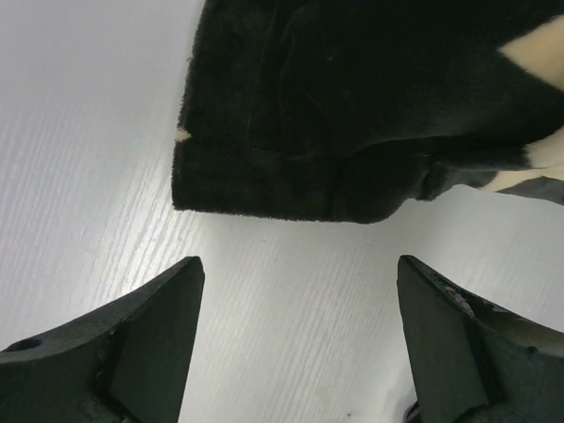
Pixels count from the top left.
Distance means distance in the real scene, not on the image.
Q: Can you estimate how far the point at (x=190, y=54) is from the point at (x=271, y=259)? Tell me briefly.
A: Approximately 13.4 cm.
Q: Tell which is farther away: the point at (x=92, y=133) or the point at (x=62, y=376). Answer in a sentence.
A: The point at (x=92, y=133) is more distant.
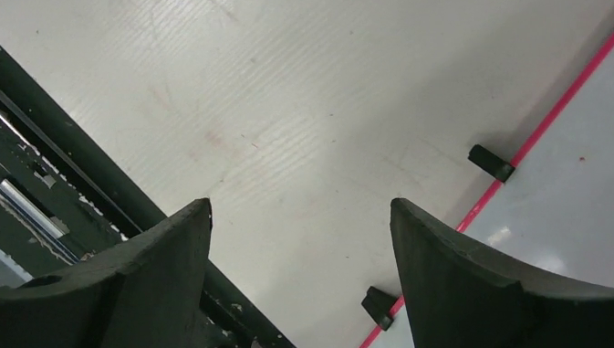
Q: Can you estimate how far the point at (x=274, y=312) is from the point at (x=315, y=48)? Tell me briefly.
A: Approximately 25.0 cm.
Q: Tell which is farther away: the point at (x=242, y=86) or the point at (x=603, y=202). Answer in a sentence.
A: The point at (x=242, y=86) is more distant.
